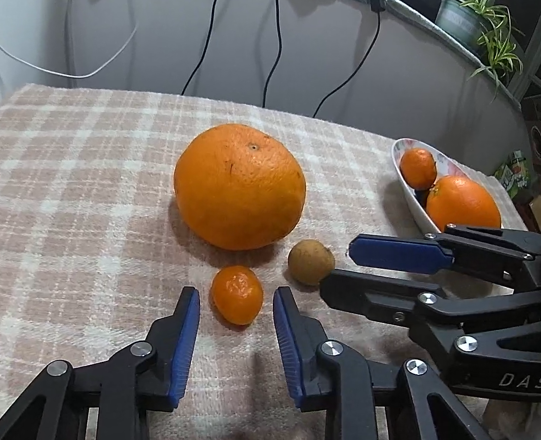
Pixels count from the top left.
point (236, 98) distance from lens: 0.459 metres.
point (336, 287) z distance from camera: 0.119 metres.
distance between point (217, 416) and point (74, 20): 0.496 metres.
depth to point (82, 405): 0.054 metres.
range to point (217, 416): 0.098 metres.
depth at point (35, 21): 0.189 metres.
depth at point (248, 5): 0.332 metres.
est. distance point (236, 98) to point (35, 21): 0.349 metres.
